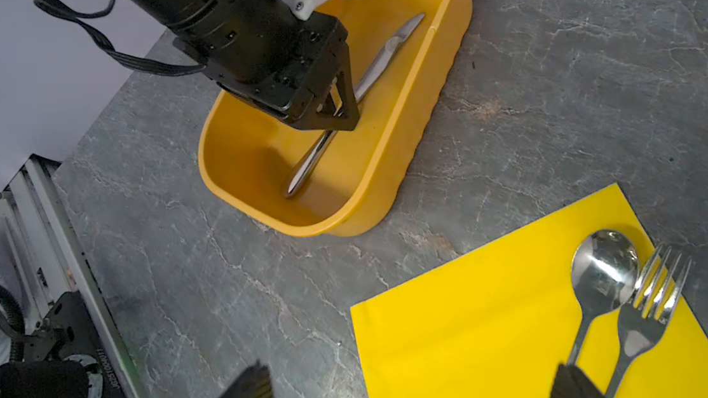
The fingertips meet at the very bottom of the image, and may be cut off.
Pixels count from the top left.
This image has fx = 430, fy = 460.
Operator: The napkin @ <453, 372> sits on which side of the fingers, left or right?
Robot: right
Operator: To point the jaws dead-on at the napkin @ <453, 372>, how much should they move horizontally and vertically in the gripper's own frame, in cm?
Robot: right: 3.0 cm, then down: 15.3 cm
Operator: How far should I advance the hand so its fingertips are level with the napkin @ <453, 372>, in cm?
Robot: roughly 11.8 cm
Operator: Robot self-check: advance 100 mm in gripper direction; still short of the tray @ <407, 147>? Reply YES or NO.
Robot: YES
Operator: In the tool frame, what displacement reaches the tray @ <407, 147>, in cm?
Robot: right: 0.2 cm, then down: 5.2 cm, then forward: 21.1 cm
